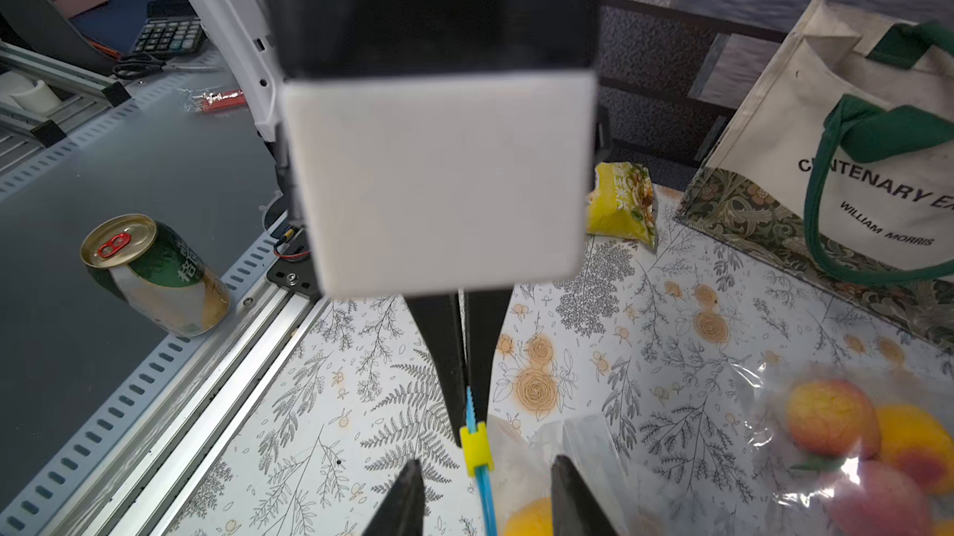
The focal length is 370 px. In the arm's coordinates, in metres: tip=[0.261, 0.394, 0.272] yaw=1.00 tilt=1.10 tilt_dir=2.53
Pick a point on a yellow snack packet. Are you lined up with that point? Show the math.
Yellow snack packet: at (622, 202)
Where the gripper would land if it went straight down: (462, 533)
Gap right in the picture ≈ 0.188 m
Gap up in the picture ≈ 0.325 m
Picture right, in the arm's axes = (cos(yaw), sin(yaw)) = (cos(1.00), sin(1.00)) = (0.540, 0.841)
Picture up, in the arm's axes = (-sin(yaw), cos(yaw)) = (-0.841, 0.540)
Move = gap right × picture right + gap up × picture up = 0.188 × (0.540, 0.841) + 0.325 × (-0.841, 0.540) = (-0.172, 0.334) m
Goal = tip + move = (0.261, 0.394) + (-0.172, 0.334) = (0.089, 0.728) m
Distance to move = √((-0.172)² + 0.334²) = 0.376 m
Lined up (within 0.02 m)? 0.376 ≥ 0.02, so no
